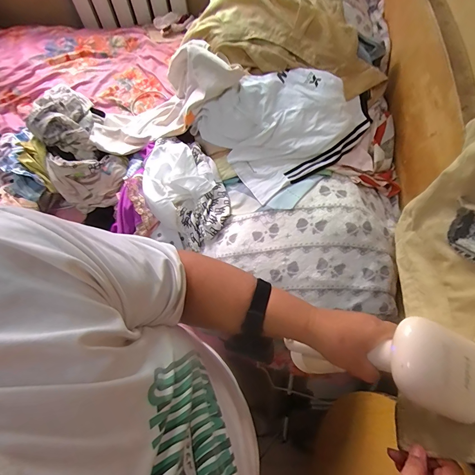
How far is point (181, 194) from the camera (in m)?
0.81
